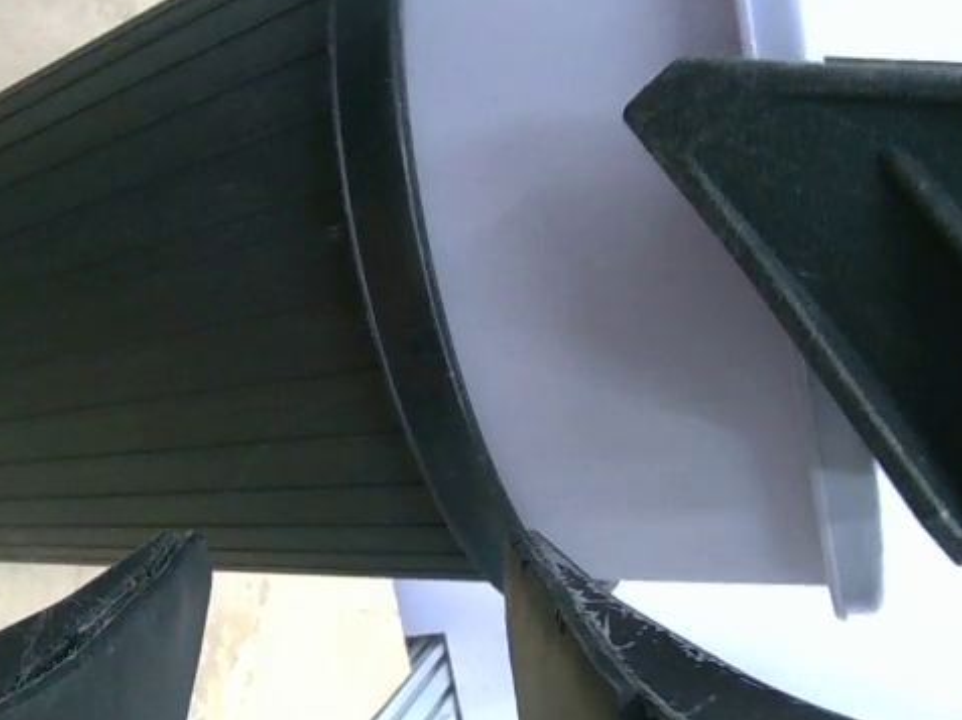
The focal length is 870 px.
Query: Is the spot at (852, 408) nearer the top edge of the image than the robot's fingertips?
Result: yes
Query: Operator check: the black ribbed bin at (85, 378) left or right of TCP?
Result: left
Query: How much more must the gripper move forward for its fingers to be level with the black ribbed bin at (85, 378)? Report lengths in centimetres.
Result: approximately 8.1 cm
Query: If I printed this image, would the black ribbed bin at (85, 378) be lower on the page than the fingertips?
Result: no
